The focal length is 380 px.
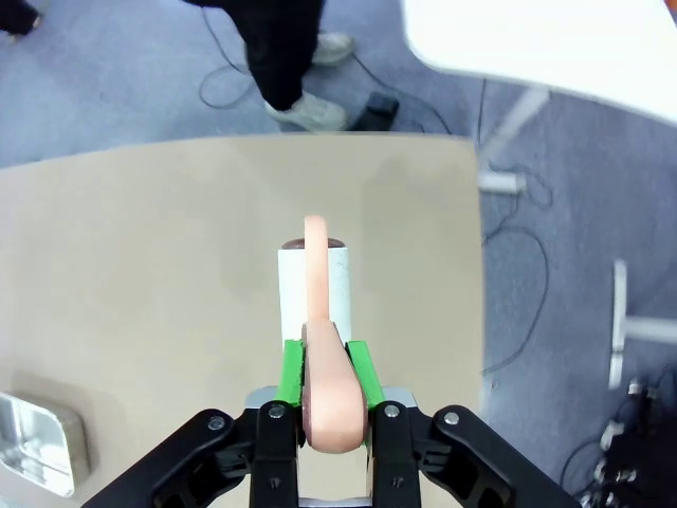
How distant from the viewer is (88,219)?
0.434 m

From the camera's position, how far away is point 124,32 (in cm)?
142.7

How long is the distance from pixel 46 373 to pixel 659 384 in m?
1.996

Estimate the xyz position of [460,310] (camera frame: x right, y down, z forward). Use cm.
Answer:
(13.4, 5.6, 40.7)

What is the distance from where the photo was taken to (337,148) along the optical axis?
1.400 ft

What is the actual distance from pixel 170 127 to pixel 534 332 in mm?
1586

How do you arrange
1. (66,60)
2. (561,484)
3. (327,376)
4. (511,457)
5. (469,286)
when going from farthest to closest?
(66,60)
(561,484)
(469,286)
(327,376)
(511,457)

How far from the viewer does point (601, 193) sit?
1.262 m

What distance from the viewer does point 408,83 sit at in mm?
1325

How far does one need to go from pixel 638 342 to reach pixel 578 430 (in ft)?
1.440

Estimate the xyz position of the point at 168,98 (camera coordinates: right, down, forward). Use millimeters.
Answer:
(-705, -665, 1371)

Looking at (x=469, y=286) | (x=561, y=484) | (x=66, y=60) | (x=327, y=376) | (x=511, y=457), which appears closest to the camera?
(x=511, y=457)

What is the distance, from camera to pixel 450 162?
421 millimetres

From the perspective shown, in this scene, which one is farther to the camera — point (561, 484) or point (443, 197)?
point (561, 484)

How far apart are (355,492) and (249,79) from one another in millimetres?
1425

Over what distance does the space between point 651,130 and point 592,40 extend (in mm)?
1370

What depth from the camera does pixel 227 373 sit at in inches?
16.17

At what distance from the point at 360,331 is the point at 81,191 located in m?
0.417

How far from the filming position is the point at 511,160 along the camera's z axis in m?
1.290

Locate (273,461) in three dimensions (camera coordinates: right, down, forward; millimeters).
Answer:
(-16, 47, 80)

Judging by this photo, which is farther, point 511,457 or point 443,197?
point 443,197

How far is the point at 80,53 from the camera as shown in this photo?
4.708 feet

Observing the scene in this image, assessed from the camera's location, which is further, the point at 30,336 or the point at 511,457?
the point at 30,336
